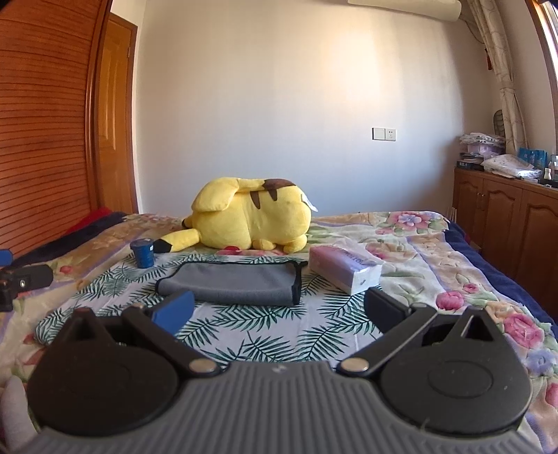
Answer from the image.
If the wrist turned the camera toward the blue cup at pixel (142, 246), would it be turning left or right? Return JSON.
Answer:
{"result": "left"}
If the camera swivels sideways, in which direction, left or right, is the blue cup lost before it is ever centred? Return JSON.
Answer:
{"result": "right"}
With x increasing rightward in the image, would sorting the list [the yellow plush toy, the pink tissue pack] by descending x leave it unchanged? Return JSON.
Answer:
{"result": "no"}
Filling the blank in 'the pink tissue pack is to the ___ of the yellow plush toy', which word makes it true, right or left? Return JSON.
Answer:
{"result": "right"}
